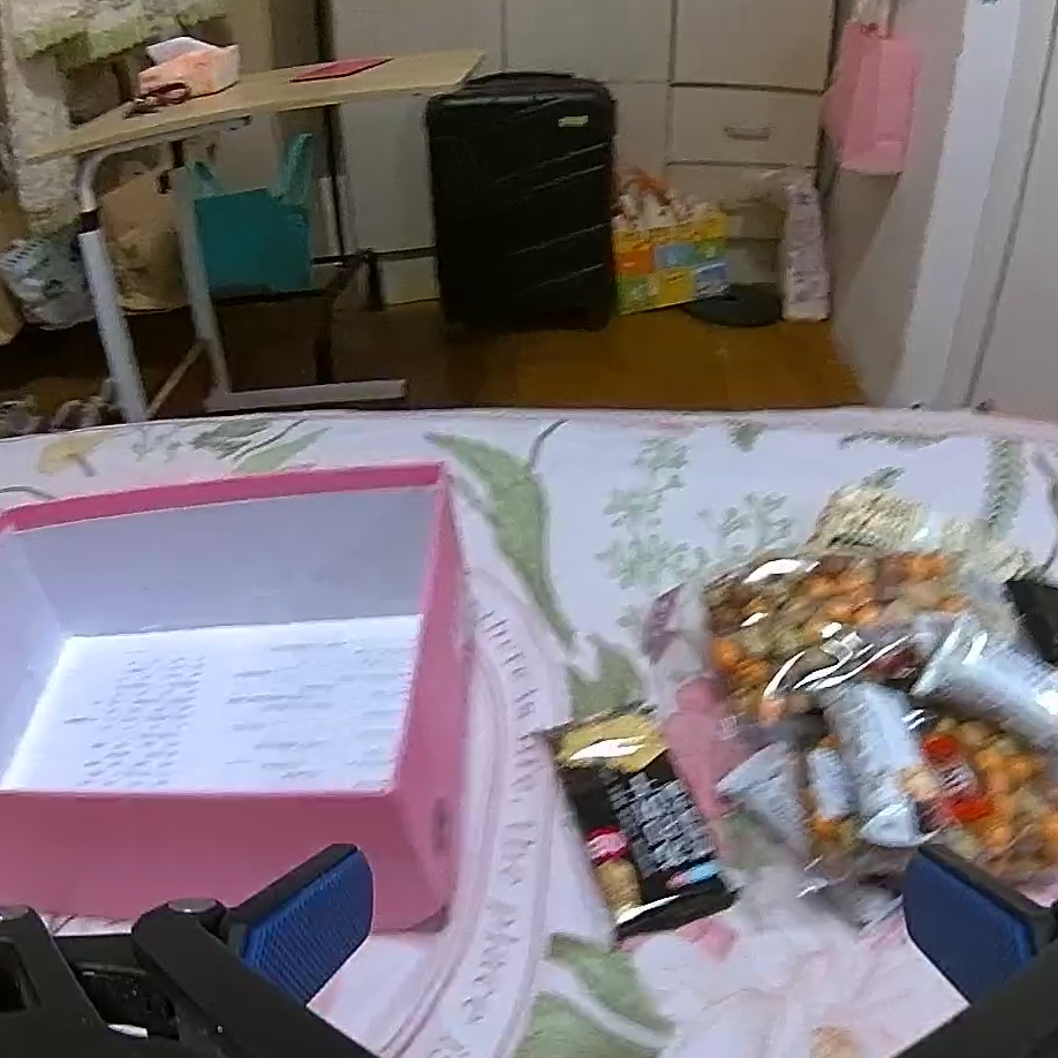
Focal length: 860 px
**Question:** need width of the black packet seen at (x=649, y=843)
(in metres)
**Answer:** Roughly 0.054 metres.

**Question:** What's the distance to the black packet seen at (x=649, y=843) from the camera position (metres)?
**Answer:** That's 0.379 metres.

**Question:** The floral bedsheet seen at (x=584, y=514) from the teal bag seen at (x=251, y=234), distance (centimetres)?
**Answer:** My estimate is 128.6 centimetres.

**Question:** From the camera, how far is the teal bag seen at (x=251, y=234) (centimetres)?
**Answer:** Looks like 139.0 centimetres.

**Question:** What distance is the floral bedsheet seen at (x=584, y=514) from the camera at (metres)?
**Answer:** That's 0.565 metres.

